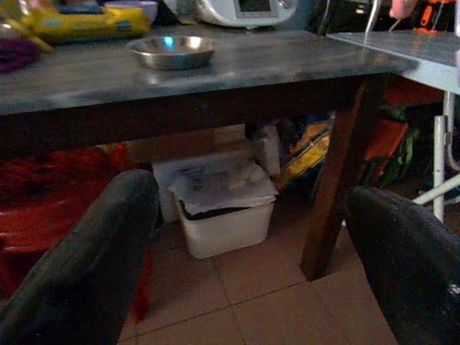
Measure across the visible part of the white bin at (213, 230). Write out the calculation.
Real span ≈ 30.9 cm
Edges: (183, 230), (268, 231)
Span in pixels = √((268 − 183)² + (231 − 230)²) = 85 px
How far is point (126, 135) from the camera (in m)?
0.443
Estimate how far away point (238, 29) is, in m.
0.782
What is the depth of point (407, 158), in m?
1.189
